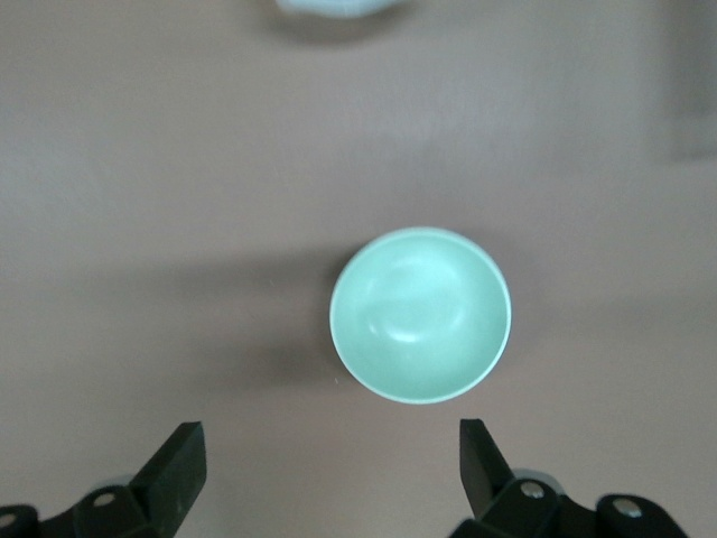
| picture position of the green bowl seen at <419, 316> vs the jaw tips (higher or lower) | higher |
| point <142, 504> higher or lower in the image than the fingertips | lower |
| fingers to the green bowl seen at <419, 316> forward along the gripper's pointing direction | 0.201 metres |
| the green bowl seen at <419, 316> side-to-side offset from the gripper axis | 0.061 metres to the right |
